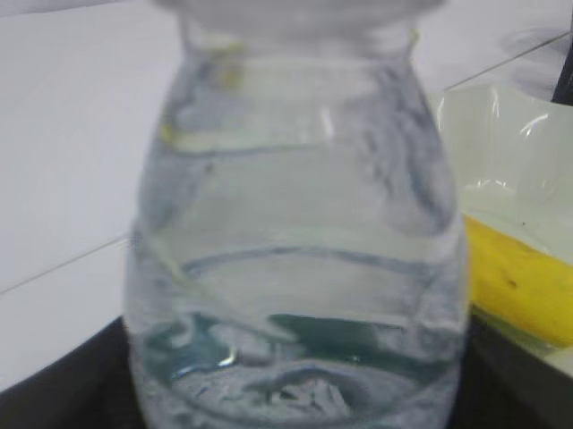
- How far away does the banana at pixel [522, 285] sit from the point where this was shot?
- 18.5 cm
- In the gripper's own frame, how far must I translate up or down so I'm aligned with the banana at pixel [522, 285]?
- down 2.7 cm
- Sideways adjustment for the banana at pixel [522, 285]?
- right 9.6 cm
